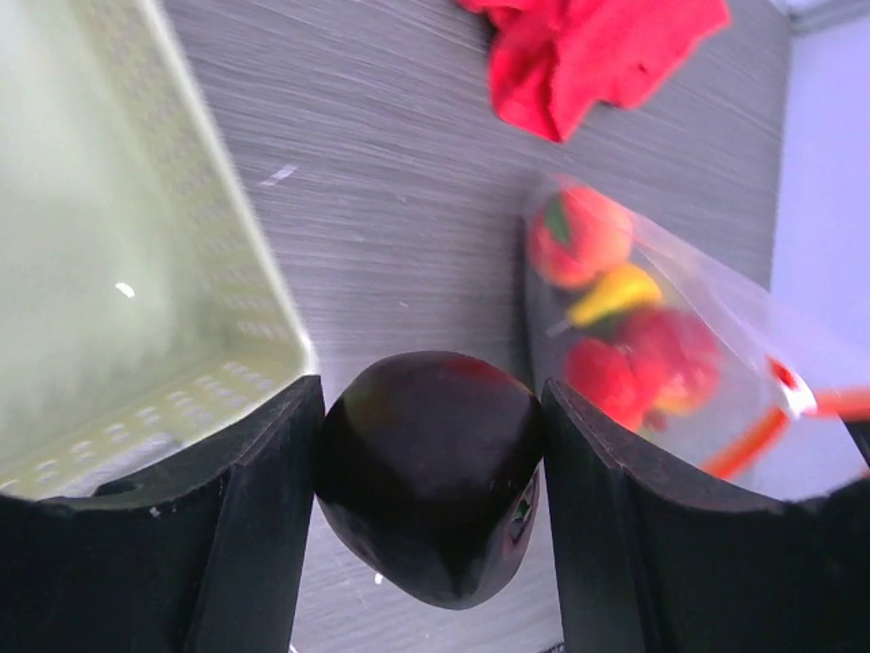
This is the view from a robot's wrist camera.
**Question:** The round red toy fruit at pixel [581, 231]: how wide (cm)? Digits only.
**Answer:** 7.2

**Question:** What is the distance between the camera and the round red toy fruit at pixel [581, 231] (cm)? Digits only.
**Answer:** 36.2

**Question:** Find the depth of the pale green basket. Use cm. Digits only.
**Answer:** 26.3

